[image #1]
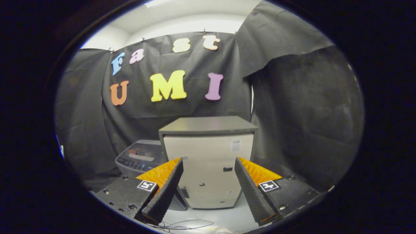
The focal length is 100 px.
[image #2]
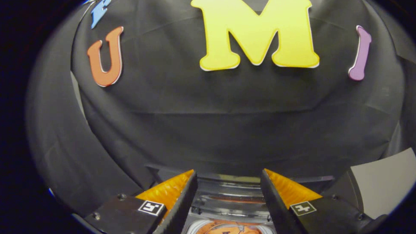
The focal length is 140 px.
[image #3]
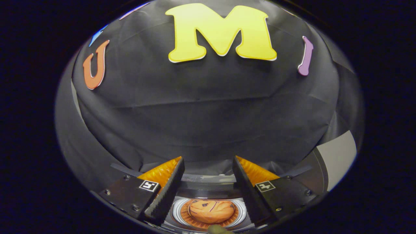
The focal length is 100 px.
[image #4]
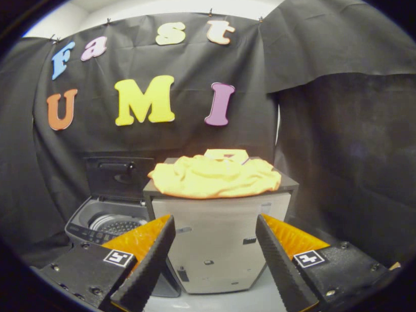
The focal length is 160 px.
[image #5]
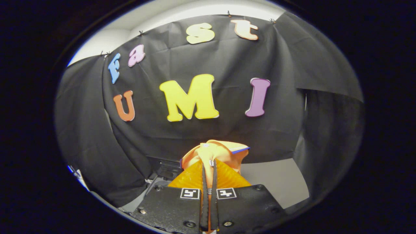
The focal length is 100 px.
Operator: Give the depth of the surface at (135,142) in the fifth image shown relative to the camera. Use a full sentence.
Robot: Looking through the camera, the surface at (135,142) in the fifth image shown is about 32.7 inches away.
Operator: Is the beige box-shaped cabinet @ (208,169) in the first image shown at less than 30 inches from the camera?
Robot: Yes
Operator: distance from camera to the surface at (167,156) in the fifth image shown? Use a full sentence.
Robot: The camera is separated from the surface at (167,156) in the fifth image shown by 33.7 inches.
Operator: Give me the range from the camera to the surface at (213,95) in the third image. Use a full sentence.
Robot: In camera coordinates, the surface at (213,95) in the third image has a depth of 14.2 inches.
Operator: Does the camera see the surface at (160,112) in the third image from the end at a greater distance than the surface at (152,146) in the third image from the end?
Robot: No
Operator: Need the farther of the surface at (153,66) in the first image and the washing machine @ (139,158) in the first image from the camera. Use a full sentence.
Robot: Comparing the washing machine @ (139,158) in the first image and the surface at (153,66) in the first image, the more distant object is the surface at (153,66) in the first image.
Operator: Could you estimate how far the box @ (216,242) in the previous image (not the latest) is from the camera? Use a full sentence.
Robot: The z-distance from the camera to the box @ (216,242) in the previous image (not the latest) is 15.1 inches.
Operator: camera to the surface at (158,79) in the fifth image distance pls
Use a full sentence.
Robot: The estimated depth of the surface at (158,79) in the fifth image from the camera is 23.3 inches.
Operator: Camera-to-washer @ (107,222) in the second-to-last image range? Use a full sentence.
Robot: The washer @ (107,222) in the second-to-last image appears at a camera distance of 22.0 inches.
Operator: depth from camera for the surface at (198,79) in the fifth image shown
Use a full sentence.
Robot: From the lens, the surface at (198,79) in the fifth image shown is about 22.5 inches away.
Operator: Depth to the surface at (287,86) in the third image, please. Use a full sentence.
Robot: The camera is separated from the surface at (287,86) in the third image by 13.6 inches.
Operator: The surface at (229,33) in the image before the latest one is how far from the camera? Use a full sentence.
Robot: The z-distance from the camera to the surface at (229,33) in the image before the latest one is 29.6 inches.
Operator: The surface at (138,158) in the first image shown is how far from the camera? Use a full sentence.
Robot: The distance from the camera to the surface at (138,158) in the first image shown is 21.4 inches.
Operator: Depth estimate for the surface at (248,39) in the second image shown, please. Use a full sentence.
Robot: Looking through the camera, the surface at (248,39) in the second image shown is about 12.2 inches away.
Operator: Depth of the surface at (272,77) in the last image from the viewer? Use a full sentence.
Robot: The surface at (272,77) in the last image has a depth from the camera of 20.8 inches.
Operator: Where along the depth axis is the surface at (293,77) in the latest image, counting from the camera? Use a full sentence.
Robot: The distance between the camera and the surface at (293,77) in the latest image comes out to 18.3 inches.
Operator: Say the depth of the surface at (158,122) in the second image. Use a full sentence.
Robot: The surface at (158,122) in the second image appears at a camera distance of 22.4 inches.
